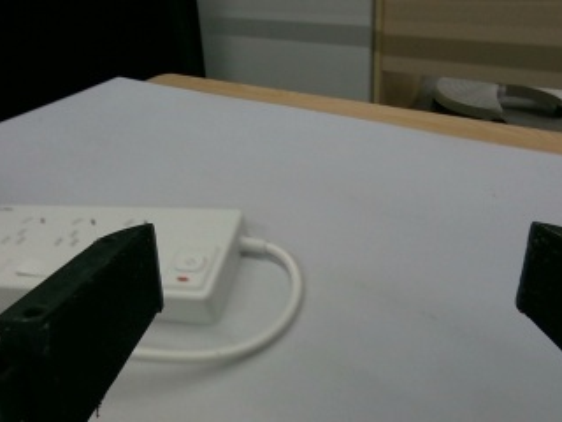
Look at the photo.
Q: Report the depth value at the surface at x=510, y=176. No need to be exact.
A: 32 cm
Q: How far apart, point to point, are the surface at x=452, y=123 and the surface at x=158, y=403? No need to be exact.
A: 42 cm
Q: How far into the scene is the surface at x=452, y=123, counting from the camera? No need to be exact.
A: 45 cm
